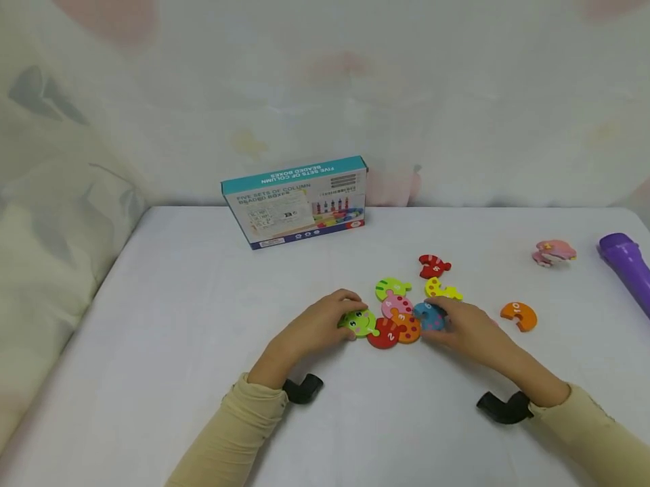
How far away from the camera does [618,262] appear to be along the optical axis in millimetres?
510

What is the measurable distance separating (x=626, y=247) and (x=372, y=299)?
0.438 meters

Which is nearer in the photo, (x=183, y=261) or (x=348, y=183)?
(x=348, y=183)

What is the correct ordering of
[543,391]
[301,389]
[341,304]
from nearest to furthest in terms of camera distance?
1. [543,391]
2. [301,389]
3. [341,304]

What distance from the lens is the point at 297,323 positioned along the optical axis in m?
0.433

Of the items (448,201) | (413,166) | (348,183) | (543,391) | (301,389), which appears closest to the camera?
(543,391)

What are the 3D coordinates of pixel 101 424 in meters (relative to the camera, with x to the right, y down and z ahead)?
(-0.300, 0.270, 0.445)

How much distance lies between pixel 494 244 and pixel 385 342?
11.89 inches

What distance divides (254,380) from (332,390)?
115mm

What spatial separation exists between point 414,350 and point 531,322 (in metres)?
0.190

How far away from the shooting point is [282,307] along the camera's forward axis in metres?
0.552

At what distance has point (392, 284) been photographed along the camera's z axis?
1.758 ft

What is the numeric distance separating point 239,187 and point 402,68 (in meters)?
0.300

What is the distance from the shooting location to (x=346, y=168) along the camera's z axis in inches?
19.69

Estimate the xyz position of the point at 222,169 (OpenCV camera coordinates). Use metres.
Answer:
(-0.193, -0.154, 0.610)

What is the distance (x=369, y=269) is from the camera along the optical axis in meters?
0.566

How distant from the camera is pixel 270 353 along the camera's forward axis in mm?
402

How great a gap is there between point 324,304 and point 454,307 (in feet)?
0.595

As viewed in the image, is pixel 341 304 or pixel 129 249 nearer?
pixel 341 304

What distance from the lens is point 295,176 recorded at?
1.615 ft

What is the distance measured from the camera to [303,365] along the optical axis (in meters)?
0.459

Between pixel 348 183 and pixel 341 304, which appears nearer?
pixel 341 304

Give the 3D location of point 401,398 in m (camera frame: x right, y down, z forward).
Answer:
(0.103, 0.233, 0.426)
